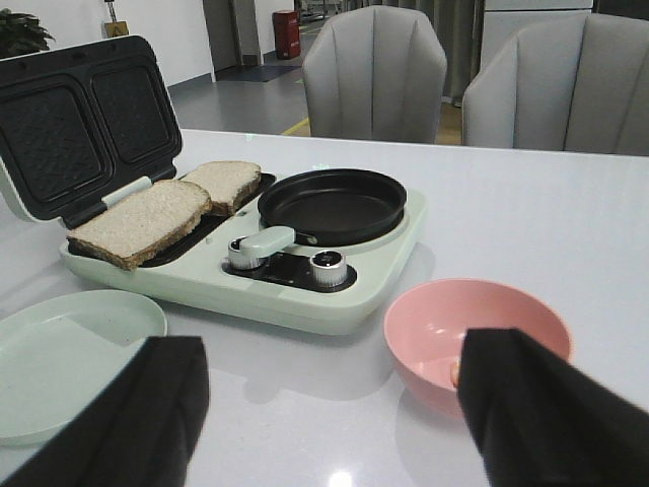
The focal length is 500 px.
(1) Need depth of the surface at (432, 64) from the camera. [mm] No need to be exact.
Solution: 1623 mm.
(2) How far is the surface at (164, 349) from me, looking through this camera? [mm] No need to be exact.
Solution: 99 mm.
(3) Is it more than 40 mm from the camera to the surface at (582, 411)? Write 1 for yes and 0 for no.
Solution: 1
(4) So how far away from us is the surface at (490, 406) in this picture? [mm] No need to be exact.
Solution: 89 mm.
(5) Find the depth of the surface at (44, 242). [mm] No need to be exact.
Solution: 671 mm.
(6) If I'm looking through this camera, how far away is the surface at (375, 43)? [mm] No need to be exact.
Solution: 1752 mm.
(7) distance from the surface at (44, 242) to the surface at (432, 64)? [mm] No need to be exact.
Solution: 1321 mm.
